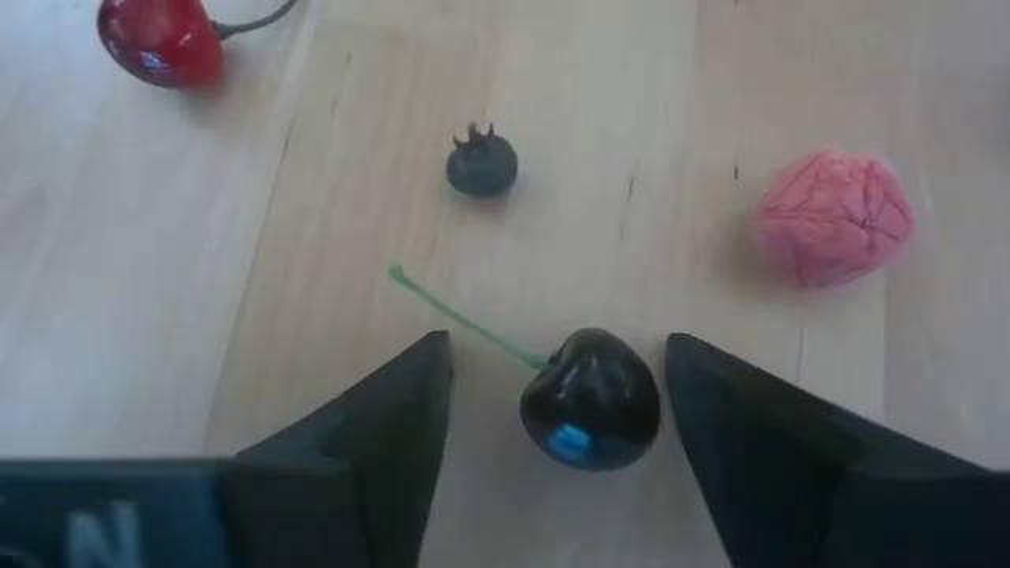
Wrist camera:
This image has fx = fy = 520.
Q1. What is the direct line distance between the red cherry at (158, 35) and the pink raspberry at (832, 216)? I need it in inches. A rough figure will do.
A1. 6in.

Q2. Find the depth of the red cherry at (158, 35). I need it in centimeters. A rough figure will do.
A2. 11cm.

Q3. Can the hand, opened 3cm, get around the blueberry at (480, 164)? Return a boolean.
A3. True

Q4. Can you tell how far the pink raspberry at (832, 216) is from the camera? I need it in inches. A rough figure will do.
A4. 4in.

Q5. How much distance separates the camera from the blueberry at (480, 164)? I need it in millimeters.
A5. 106mm.

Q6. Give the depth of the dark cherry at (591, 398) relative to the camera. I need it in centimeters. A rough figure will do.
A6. 9cm.

